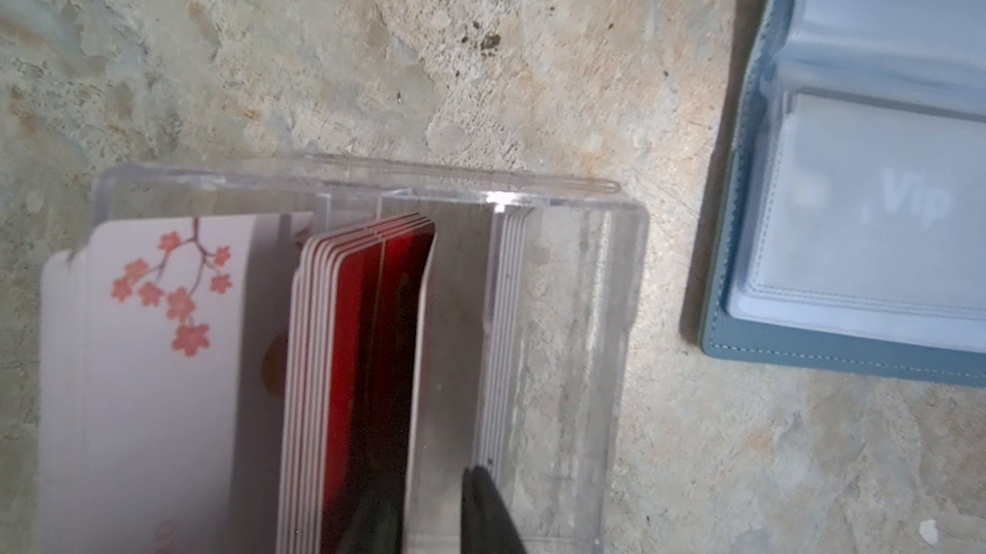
Tap the red card seen at 380,318 on its left side, camera view. Does the red card seen at 380,318 end up farther or closer, relative to the pale blossom card seen at 148,349? Farther
To shift the view from the pale blossom card seen at 148,349 toward the red card seen at 380,318, should the camera pan left or right? Right
